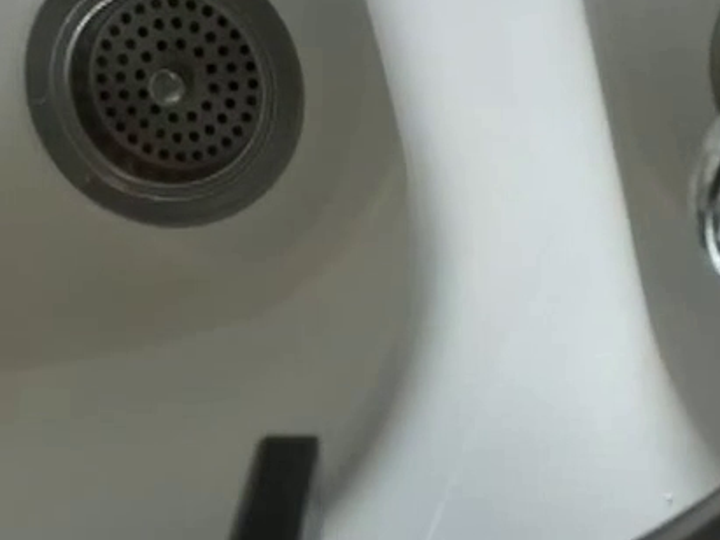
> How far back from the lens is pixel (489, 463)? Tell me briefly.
About 35.2 centimeters from the camera.
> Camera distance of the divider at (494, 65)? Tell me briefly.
I'd estimate 32.4 centimeters.
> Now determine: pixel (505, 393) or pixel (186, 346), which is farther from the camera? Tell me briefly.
Pixel (186, 346) lies farther out.
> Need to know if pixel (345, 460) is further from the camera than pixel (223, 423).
no
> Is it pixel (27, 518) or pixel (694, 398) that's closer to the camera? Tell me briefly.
I'd say pixel (694, 398).
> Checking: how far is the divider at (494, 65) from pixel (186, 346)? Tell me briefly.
27.5 centimeters or so.
